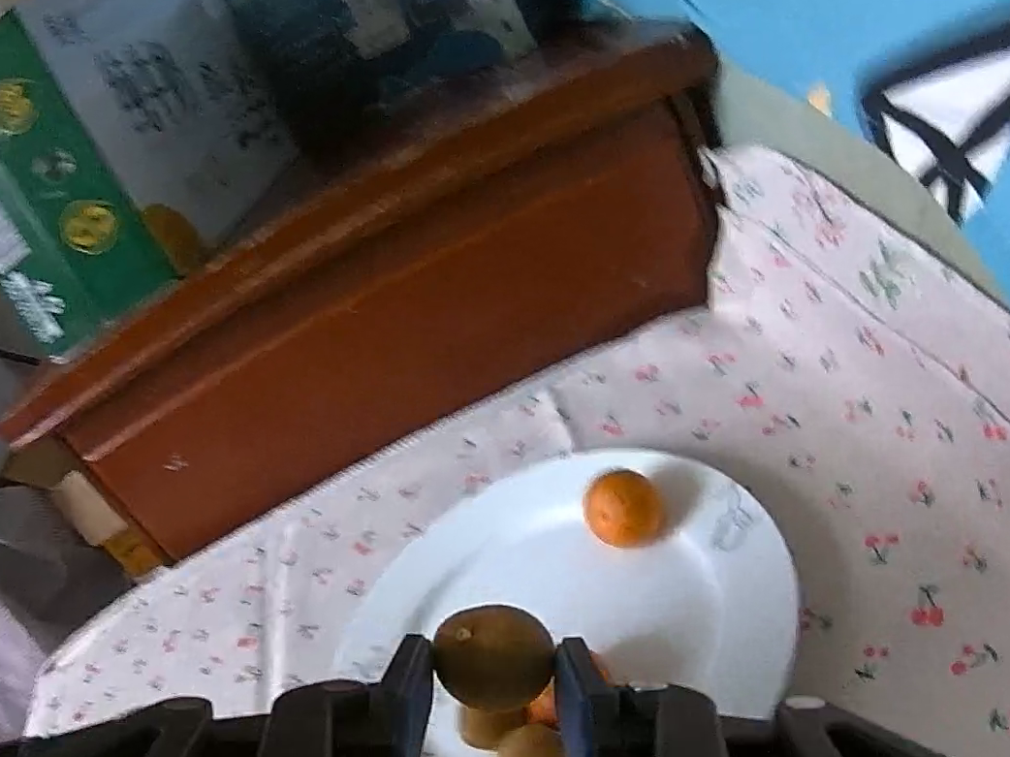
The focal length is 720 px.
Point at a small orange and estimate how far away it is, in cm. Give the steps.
Pixel: (625, 512)
Edges: (583, 508), (663, 508)
Apparent size = 663 − 583 = 80 px
Actual size ≈ 3.4 cm
Distance = focal length × actual size / apparent size = 720 × 3.4 / 80 = 30.6 cm
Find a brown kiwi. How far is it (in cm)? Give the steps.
Pixel: (490, 652)
Edges: (490, 605), (497, 710)
Apparent size = √((497 − 490)² + (710 − 605)²) = 105 px
Actual size ≈ 2.1 cm
Distance = focal length × actual size / apparent size = 720 × 2.1 / 105 = 14.4 cm
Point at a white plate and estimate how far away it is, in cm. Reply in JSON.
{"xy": [695, 609], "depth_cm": 27.7}
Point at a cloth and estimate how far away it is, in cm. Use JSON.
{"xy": [996, 538], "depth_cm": 22.8}
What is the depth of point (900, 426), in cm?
28.2
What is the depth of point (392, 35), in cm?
50.0
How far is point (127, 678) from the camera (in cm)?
42.5
